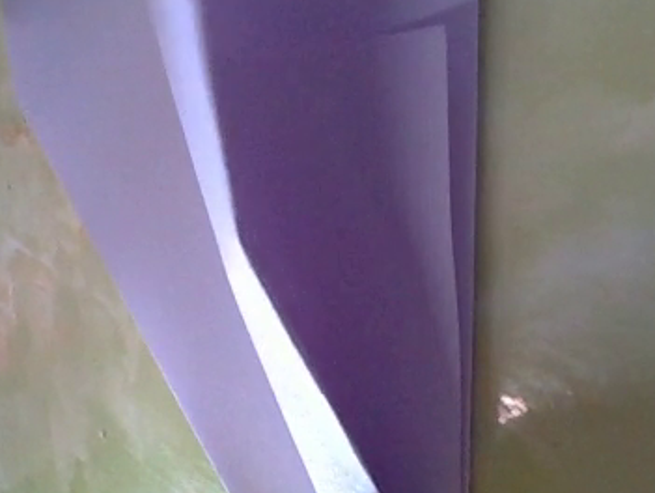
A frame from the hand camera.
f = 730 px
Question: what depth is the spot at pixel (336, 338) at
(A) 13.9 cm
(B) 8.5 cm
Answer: B

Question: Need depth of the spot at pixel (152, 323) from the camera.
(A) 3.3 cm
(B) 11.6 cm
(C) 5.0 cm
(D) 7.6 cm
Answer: B

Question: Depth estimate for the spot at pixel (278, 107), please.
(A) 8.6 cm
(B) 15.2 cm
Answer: A

